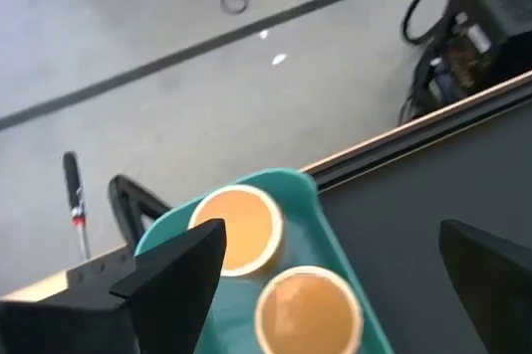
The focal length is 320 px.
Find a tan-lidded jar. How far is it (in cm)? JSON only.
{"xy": [310, 316], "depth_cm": 18.1}
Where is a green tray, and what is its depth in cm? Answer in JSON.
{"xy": [227, 341], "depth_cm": 27.9}
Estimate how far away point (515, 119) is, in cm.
34.0
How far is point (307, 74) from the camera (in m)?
1.409
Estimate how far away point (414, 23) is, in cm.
144.2
